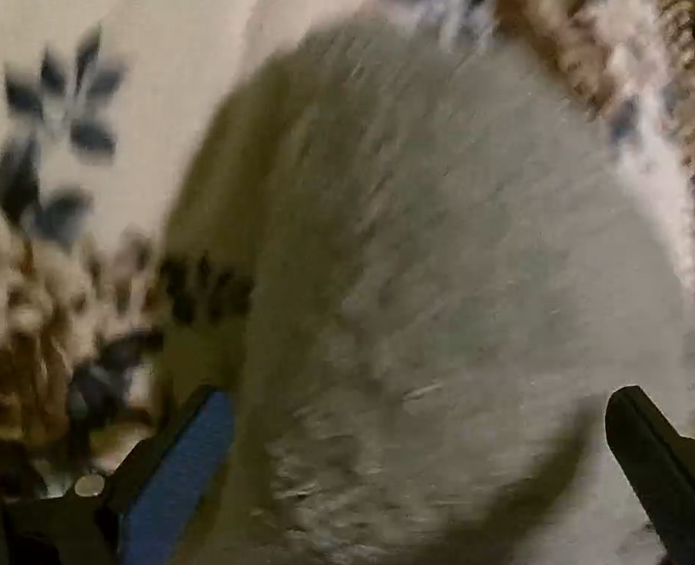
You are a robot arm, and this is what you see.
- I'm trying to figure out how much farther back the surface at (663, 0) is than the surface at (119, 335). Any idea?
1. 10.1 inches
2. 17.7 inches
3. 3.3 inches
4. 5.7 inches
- 1
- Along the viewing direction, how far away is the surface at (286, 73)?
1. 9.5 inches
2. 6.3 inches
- 2
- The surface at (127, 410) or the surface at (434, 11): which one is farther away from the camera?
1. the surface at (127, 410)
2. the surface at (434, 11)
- 2
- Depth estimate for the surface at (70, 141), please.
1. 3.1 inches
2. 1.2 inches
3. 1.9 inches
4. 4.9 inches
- 4
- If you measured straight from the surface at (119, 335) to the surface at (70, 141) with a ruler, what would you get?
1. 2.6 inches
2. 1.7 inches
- 1
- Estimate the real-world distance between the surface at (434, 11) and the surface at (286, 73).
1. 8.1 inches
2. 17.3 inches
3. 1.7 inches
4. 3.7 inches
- 4
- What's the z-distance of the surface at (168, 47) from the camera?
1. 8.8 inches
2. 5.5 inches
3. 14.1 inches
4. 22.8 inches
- 2
